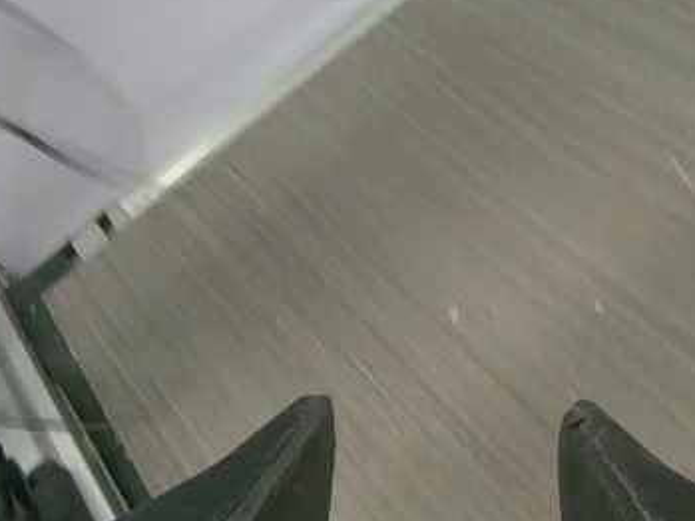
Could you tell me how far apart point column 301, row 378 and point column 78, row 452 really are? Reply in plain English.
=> The vector from point column 301, row 378 to point column 78, row 452 has a length of 5.1 in.
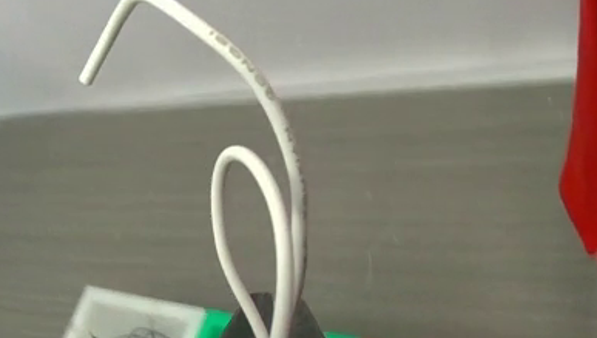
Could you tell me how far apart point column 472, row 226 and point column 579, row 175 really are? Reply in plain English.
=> The vector from point column 472, row 226 to point column 579, row 175 has a length of 8.7 in.
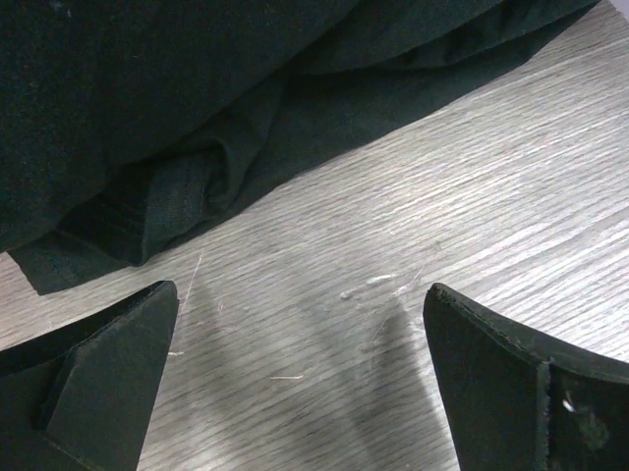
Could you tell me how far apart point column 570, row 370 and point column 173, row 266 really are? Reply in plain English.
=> The vector from point column 570, row 370 to point column 173, row 266 has a length of 6.1 in.
